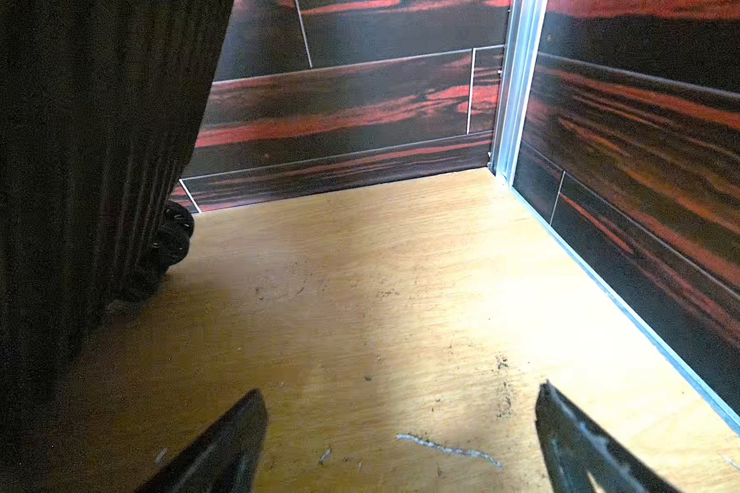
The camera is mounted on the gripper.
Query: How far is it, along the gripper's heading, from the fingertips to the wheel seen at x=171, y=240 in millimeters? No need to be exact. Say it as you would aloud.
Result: One hundred ninety-two millimetres.
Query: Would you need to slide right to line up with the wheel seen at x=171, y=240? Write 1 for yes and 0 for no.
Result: 0
